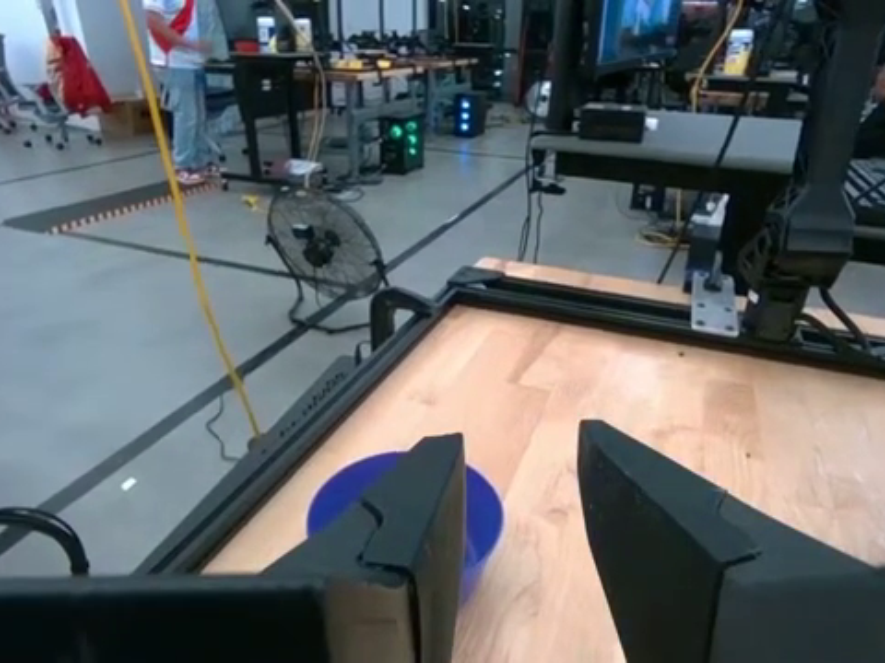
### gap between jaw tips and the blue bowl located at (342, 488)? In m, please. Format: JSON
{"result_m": 0.316}

